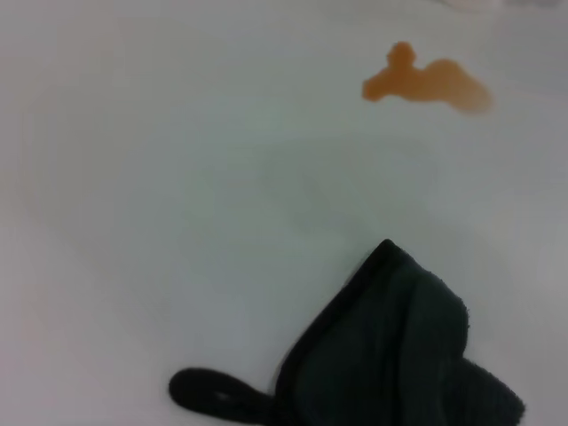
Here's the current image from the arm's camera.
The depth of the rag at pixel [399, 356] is 9.8 inches.
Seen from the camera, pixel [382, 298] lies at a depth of 10.4 inches.
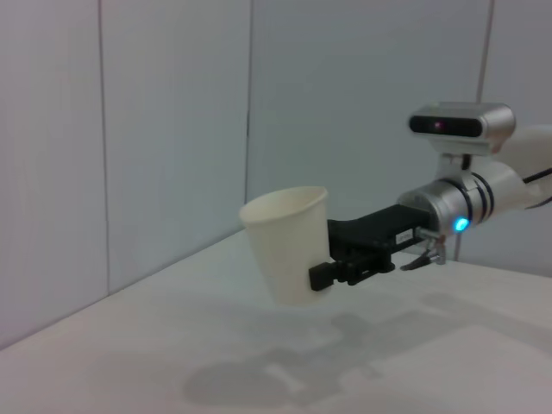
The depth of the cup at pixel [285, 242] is 16.5 inches.
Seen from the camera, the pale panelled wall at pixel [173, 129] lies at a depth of 29.7 inches.
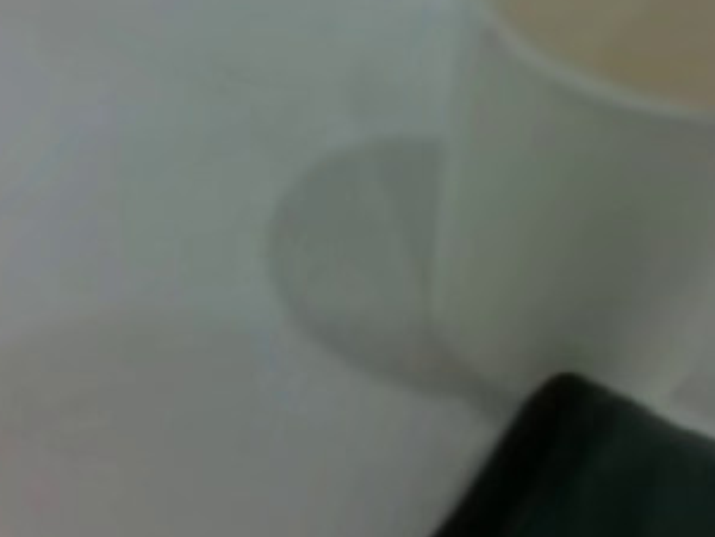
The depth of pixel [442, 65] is 13.2 inches.
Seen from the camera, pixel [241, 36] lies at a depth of 13.0 inches.
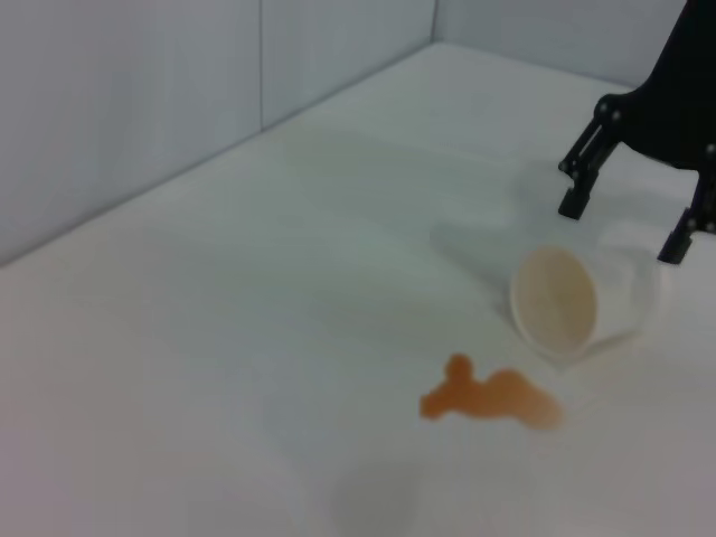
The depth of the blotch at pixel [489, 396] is 16.1 inches.
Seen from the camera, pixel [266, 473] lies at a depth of 13.8 inches.
